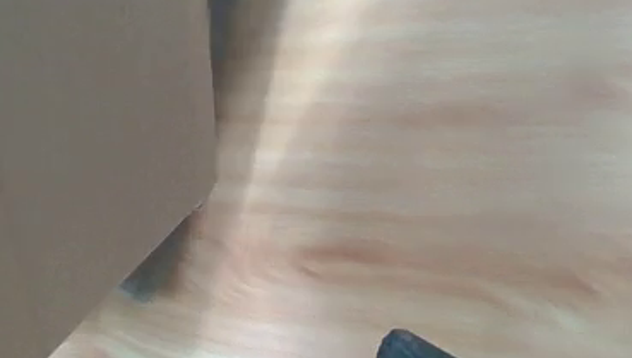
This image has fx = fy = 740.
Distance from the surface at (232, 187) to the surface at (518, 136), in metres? About 0.162 metres
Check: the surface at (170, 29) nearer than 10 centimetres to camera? No
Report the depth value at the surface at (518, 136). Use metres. About 0.375 metres
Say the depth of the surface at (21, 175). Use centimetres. About 26.4 centimetres
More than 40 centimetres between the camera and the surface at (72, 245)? No
